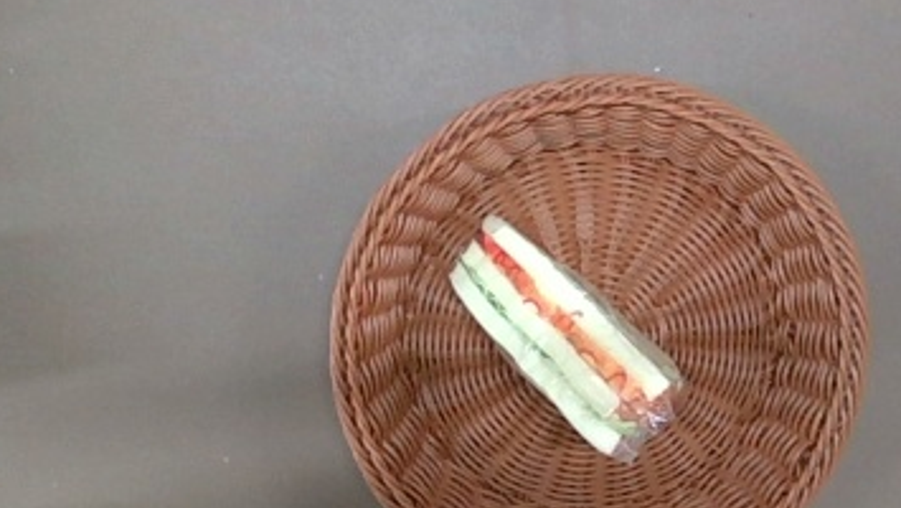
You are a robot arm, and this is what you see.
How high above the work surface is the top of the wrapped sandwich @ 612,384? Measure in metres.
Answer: 0.13 metres
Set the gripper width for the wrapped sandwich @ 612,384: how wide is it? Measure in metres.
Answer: 0.05 metres
